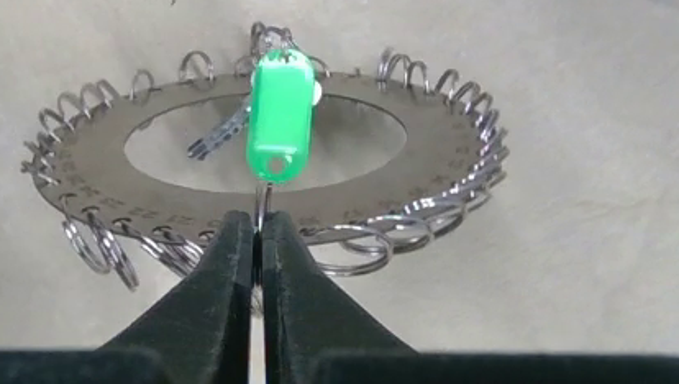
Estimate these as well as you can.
What depth does the camera see the surface at 281,174 at, in meters? 0.246
Give the depth of the surface at 81,40 relative to the camera. Give it in meters. 0.288
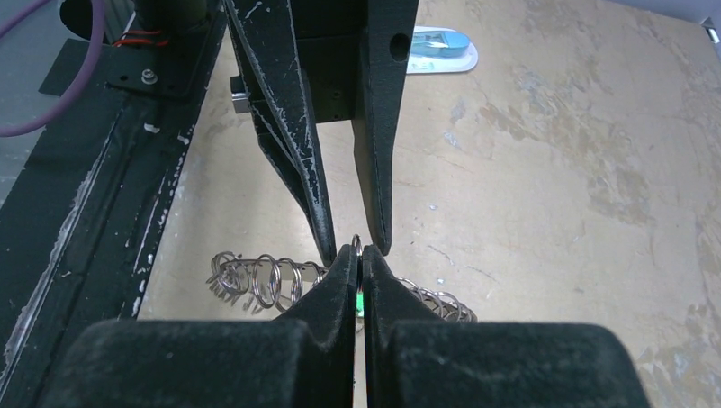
What depth does the camera see the surface at 459,228 at, in meters? 0.362
Give the depth of the surface at 509,138 relative to the camera. Give it in meters. 0.427
